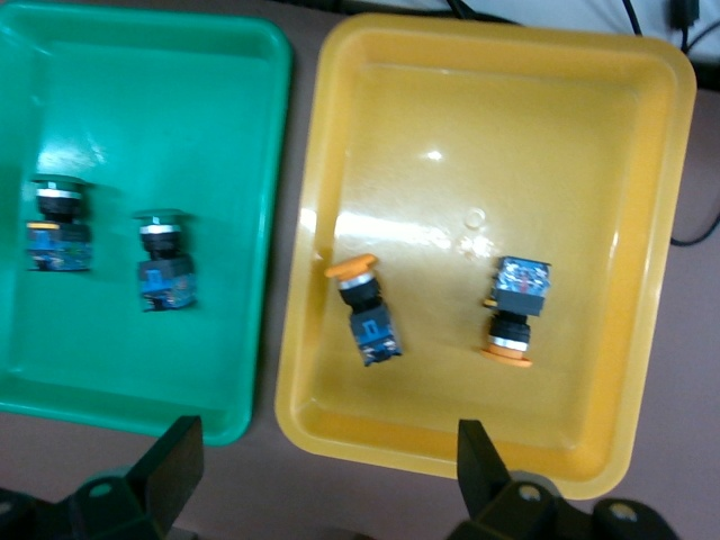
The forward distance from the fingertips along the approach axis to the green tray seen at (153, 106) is 8.7 inches.
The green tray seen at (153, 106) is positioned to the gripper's left.
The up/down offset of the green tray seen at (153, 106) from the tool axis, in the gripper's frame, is 6.9 inches up.
